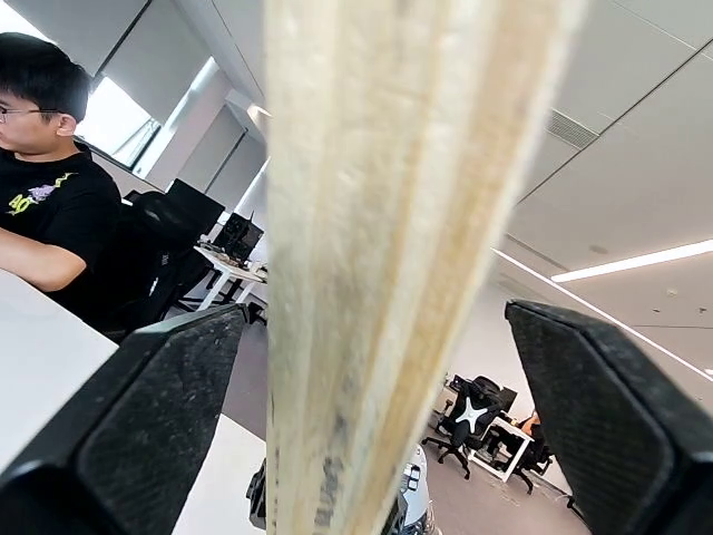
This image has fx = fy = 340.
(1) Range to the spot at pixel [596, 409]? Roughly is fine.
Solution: 0.06m.
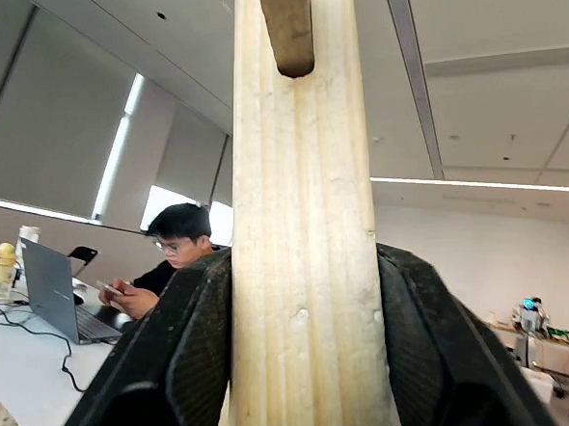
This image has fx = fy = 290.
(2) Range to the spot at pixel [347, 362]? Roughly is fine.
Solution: 0.07m.
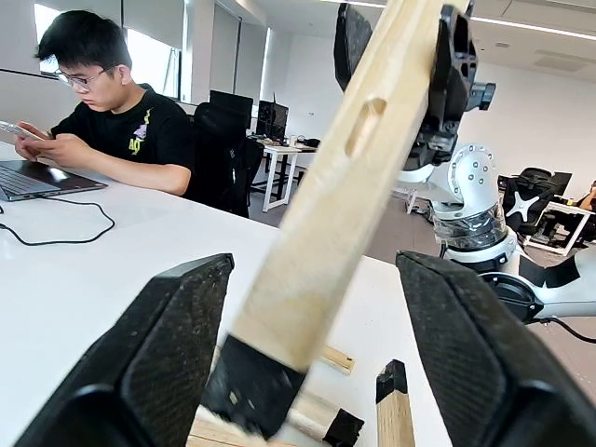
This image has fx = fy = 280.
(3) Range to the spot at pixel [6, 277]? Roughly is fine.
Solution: 0.40m.
